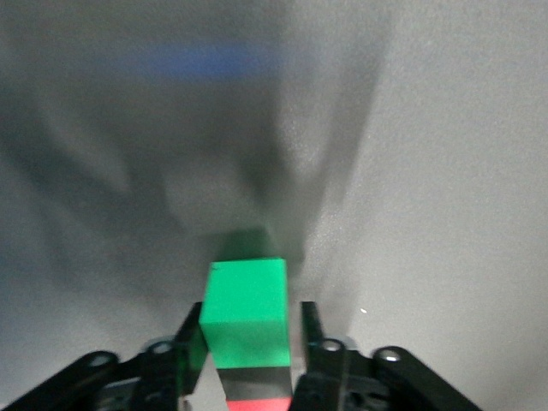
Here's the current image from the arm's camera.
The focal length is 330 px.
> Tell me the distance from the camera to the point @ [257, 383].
~14.4 centimeters
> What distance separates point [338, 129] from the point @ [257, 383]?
~11.2 centimeters
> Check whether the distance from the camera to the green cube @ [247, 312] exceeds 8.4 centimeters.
Yes
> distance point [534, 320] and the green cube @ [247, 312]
~18.5 centimeters
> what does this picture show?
a green block sits between the two black fingers of a gripper, above a smooth grey surface.
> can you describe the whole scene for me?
a black two-fingered gripper reaches in from the bottom, with a bright green block between its fingertips and a bit of pinkish red visible below it. the background is a plain grey, slightly shiny surface with soft dark shadows or reflections. there's also a blurry blue patch near the top left.
